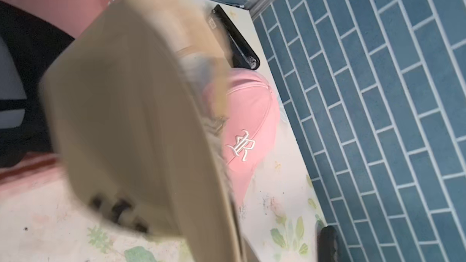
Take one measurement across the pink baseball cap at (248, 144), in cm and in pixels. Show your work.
Actual size ~ 22.3 cm
Edge pixels: (243, 199), (257, 71)
Size in pixels = sqrt((257 - 243)**2 + (199 - 71)**2) = 129 px
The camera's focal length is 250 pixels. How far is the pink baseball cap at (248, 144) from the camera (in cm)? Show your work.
Distance = focal length * actual size / size in pixels = 250 * 22.3 / 129 = 43.2 cm
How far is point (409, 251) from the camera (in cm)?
59.3
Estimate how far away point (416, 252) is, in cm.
58.4
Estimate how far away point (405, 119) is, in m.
0.543
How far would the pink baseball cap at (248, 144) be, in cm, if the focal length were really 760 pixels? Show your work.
Distance = focal length * actual size / size in pixels = 760 * 22.3 / 129 = 131.4 cm
